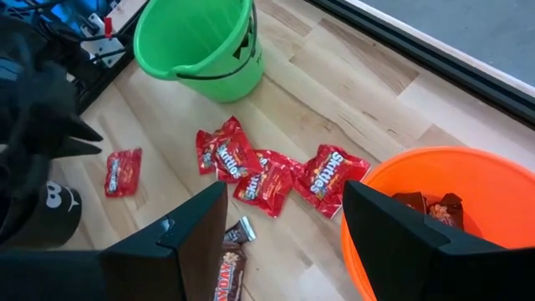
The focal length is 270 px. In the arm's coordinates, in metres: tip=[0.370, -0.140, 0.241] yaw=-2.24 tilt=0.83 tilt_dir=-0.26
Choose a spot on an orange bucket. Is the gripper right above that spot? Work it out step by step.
Orange bucket: pixel (500, 194)
Spot straight below the gripper: (357, 236)
Gap right in the picture ≈ 0.119 m
Gap up in the picture ≈ 0.023 m
Picture right, in the arm's axes = (cos(yaw), sin(yaw)) = (cos(-2.24), sin(-2.24)) = (-0.620, -0.784)
Picture up, in the arm's axes = (-sin(yaw), cos(yaw)) = (0.784, -0.620)
Move = gap right · picture right + gap up · picture up = 0.119 · (-0.620, -0.784) + 0.023 · (0.784, -0.620) = (-0.056, -0.108) m
New position = tip + move = (0.370, -0.140) + (-0.056, -0.108) = (0.314, -0.248) m
Length of the move = √((-0.056)² + (-0.108)²) = 0.122 m
Lined up (within 0.02 m)? 0.122 ≥ 0.02, so no
